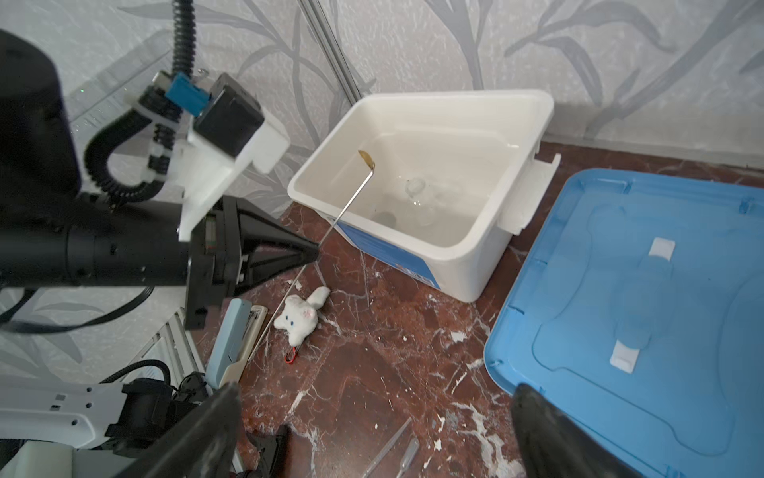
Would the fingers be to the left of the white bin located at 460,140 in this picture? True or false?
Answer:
True
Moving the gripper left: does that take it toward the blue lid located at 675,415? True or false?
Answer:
False
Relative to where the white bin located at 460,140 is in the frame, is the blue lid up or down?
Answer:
down
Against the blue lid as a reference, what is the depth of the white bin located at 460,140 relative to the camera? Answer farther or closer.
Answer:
farther
